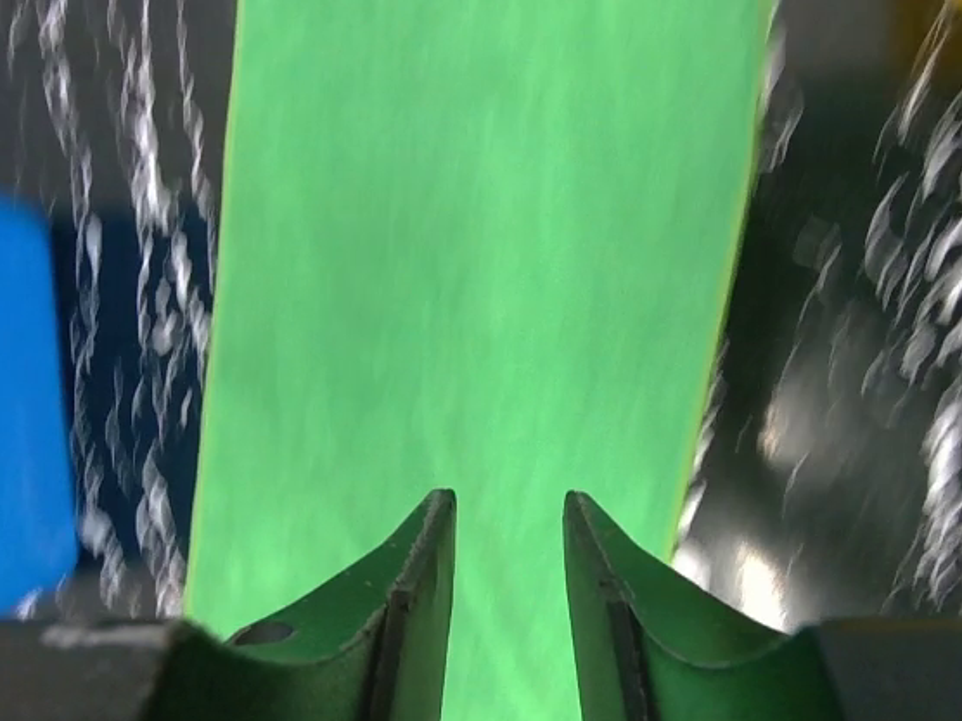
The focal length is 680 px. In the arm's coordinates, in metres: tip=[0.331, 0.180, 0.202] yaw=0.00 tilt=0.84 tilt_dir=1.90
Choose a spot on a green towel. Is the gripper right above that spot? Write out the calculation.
Green towel: at (487, 194)
Where the gripper would land: (647, 425)
Gap right in the picture ≈ -0.079 m
Gap up in the picture ≈ 0.116 m
Picture right, in the arm's axes = (cos(yaw), sin(yaw)) = (cos(0.00), sin(0.00)) = (1.000, 0.000)
Picture up, in the arm's axes = (-sin(yaw), cos(yaw)) = (0.000, 1.000)
Move = gap right × picture right + gap up × picture up = -0.079 × (1.000, 0.000) + 0.116 × (0.000, 1.000) = (-0.079, 0.116) m
New position = tip + move = (0.331, 0.180) + (-0.079, 0.116) = (0.252, 0.296) m
Length of the move = √((-0.079)² + 0.116²) = 0.140 m
Lined up (within 0.02 m)? 0.140 ≥ 0.02, so no
